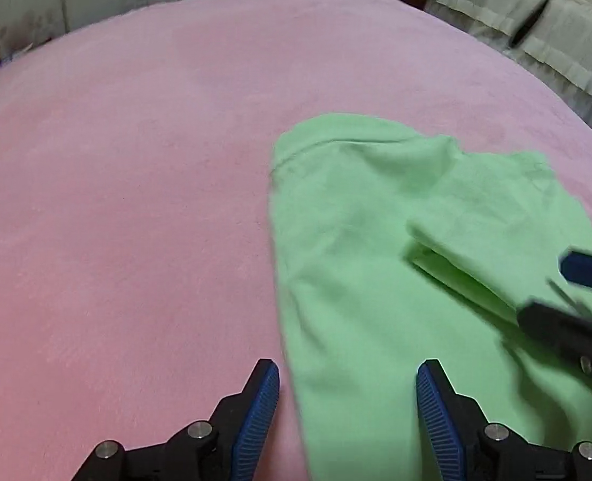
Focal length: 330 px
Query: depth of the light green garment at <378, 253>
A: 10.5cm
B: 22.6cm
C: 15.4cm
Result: C
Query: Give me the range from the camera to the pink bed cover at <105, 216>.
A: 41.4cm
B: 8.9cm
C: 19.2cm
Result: C
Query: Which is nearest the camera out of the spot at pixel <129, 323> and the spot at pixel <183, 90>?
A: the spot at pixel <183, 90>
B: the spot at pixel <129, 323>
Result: B
